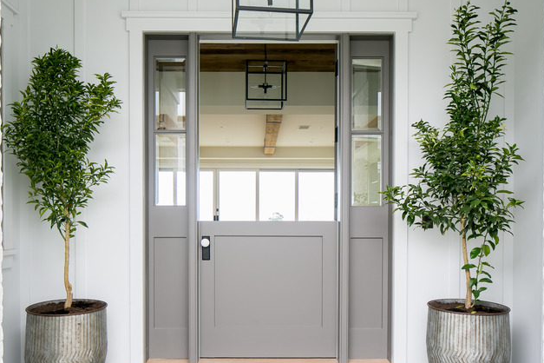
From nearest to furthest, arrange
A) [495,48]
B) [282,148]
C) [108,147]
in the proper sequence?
[495,48] → [108,147] → [282,148]

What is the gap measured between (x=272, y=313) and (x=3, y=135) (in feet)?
6.28

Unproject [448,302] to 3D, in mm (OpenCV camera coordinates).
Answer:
(1029, 704, 2923)

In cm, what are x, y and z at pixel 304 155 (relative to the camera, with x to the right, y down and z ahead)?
(65, -51, 996)

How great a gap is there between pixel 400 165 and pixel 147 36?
1784 mm

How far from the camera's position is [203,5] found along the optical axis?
3.08 metres

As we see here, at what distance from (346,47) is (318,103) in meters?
2.82

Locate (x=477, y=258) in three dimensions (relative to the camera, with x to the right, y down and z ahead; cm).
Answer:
(123, 46, 301)

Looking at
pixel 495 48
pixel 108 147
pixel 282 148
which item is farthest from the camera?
pixel 282 148

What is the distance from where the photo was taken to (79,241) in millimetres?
3027

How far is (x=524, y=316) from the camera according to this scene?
2907 millimetres

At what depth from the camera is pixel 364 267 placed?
126 inches

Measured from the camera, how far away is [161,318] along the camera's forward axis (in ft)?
10.5

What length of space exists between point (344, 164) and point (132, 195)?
52.0 inches

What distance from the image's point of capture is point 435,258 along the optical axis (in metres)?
3.08

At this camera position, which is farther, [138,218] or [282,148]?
[282,148]

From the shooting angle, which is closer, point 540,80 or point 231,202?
point 540,80

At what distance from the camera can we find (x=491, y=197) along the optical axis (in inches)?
98.9

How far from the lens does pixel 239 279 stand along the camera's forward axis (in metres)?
3.25

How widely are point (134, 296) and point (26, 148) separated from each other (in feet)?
3.56

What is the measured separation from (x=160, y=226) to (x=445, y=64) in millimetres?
2047

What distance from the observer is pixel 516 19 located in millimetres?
3024

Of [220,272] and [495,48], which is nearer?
[495,48]
